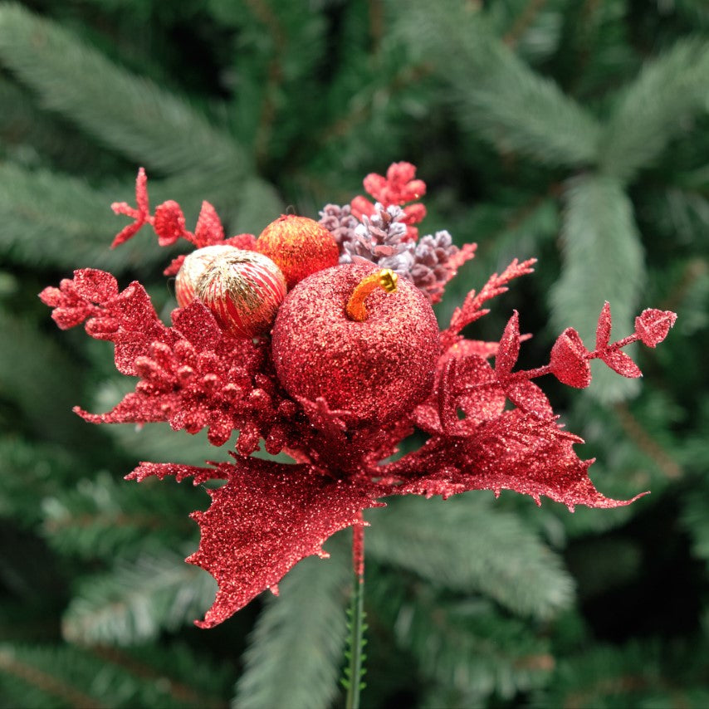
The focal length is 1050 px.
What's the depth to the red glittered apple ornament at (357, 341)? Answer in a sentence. From the look of it, the red glittered apple ornament at (357, 341) is 8 inches from the camera.
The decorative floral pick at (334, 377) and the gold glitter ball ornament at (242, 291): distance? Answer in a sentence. The real-world distance between the decorative floral pick at (334, 377) and the gold glitter ball ornament at (242, 291) is approximately 1 inch.
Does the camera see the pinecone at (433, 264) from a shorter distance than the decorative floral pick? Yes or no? no
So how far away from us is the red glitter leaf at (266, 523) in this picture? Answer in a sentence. The depth of the red glitter leaf at (266, 523) is 9 inches.
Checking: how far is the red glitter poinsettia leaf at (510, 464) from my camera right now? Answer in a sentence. The red glitter poinsettia leaf at (510, 464) appears at a camera distance of 9 inches.
